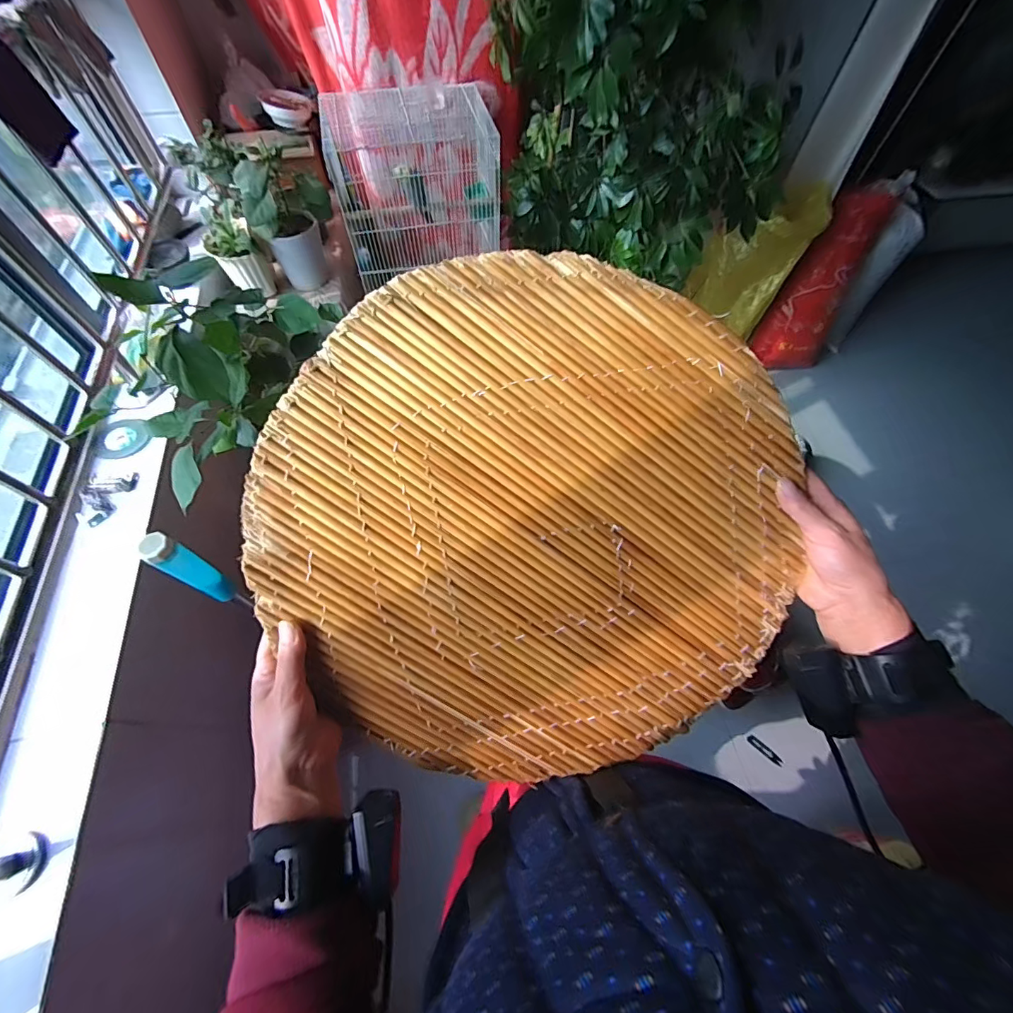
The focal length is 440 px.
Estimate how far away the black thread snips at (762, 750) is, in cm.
123.6
